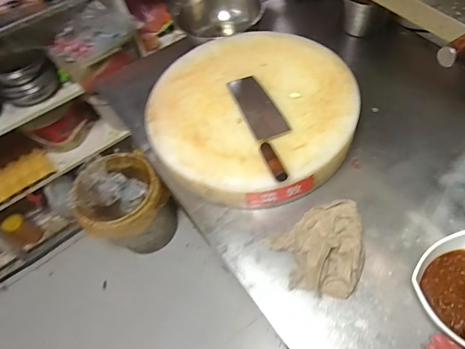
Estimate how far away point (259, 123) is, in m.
0.702
